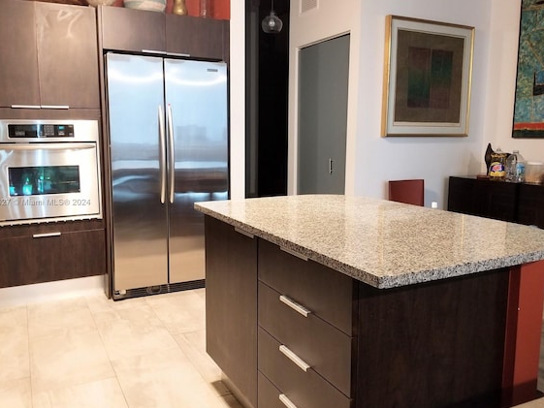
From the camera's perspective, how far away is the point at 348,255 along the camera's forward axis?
4.46 feet

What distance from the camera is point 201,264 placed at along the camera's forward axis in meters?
3.94

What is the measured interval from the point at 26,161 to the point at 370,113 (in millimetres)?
2682

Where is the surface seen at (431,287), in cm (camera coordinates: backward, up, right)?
(-141, -24, 47)

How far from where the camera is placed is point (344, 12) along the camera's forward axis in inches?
160

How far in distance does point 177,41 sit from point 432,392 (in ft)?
10.0

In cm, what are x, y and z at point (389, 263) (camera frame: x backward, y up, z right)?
(-129, -16, 32)

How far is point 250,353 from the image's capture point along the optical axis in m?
1.96

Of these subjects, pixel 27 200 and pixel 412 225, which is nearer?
pixel 412 225

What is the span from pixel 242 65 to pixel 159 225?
4.72 ft

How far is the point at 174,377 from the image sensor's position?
2.51 meters

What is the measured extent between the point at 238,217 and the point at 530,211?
2.88 meters

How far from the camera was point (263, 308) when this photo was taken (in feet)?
6.03

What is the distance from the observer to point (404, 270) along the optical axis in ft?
4.04

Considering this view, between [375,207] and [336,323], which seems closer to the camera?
[336,323]

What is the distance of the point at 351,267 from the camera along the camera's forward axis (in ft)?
4.12

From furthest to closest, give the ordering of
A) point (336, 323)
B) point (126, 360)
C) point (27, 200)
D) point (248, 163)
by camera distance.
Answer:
point (248, 163), point (27, 200), point (126, 360), point (336, 323)

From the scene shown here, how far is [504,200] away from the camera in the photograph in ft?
13.2

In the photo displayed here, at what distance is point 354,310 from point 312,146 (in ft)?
11.5

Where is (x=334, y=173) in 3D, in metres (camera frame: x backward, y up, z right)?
(-4.42, 0.28, 0.57)

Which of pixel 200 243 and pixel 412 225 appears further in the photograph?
pixel 200 243

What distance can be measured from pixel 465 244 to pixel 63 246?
3.00 meters

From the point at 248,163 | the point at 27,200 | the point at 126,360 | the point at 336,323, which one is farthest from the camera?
the point at 248,163
